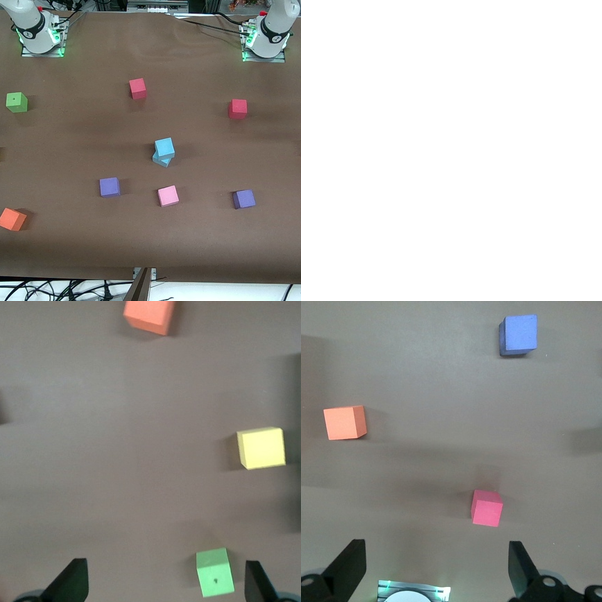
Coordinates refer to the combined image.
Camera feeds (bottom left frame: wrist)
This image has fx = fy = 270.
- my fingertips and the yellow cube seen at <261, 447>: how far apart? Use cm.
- Approximately 31.8 centimeters.
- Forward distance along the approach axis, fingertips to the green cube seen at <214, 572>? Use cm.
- Approximately 30.8 centimeters.
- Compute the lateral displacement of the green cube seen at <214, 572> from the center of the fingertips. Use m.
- Right: 0.064 meters.
